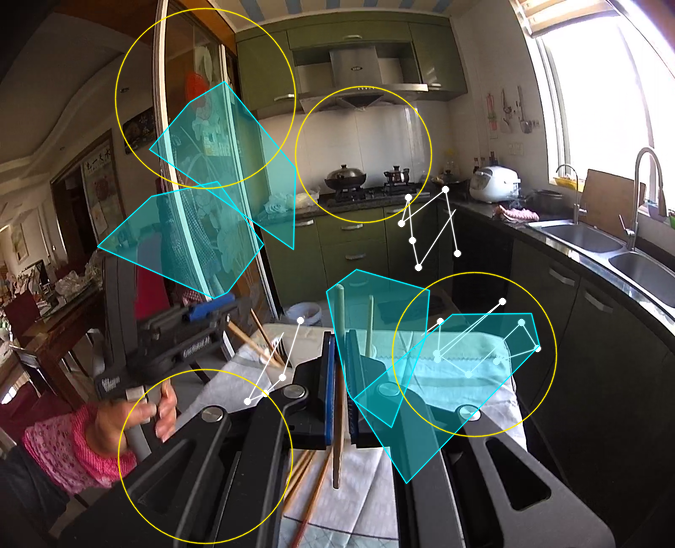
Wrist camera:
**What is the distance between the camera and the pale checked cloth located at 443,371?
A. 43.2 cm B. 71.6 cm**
A. 43.2 cm

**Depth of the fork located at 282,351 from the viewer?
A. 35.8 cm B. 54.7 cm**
A. 35.8 cm

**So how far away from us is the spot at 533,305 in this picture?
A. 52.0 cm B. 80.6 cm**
B. 80.6 cm

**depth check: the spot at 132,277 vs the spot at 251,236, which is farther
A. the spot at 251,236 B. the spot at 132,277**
A. the spot at 251,236

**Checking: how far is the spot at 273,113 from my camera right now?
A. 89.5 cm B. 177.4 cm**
B. 177.4 cm

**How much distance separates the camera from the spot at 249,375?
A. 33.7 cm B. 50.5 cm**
B. 50.5 cm

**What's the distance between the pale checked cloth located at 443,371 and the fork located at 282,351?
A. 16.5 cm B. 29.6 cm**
B. 29.6 cm

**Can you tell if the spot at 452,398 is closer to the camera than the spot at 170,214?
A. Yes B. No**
A. Yes

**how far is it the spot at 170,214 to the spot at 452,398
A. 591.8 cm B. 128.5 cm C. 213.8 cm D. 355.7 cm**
B. 128.5 cm

